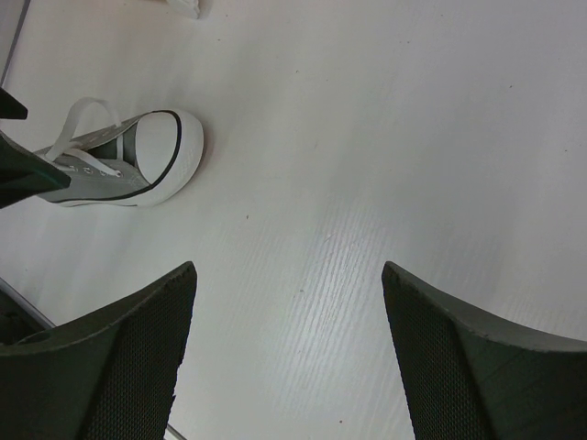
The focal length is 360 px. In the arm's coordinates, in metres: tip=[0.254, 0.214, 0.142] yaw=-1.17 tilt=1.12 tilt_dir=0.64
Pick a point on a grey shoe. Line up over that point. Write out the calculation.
Grey shoe: at (133, 162)
Spot straight below the gripper: (369, 280)
Offset right in the picture: about -0.205 m
Offset up in the picture: about 0.113 m
Picture right, in the arm's axes = (cos(yaw), sin(yaw)) = (cos(-1.17), sin(-1.17)) = (0.390, -0.921)
Picture up, in the arm's axes = (-sin(yaw), cos(yaw)) = (0.921, 0.390)
Move = offset right * picture right + offset up * picture up = -0.205 * (0.390, -0.921) + 0.113 * (0.921, 0.390) = (0.024, 0.233) m
Goal = tip + move = (0.254, 0.214) + (0.024, 0.233) = (0.278, 0.447) m
Distance to move = sqrt(0.024^2 + 0.233^2) = 0.234 m
Lined up before the move (within 0.02 m)? 0.234 >= 0.02, so no
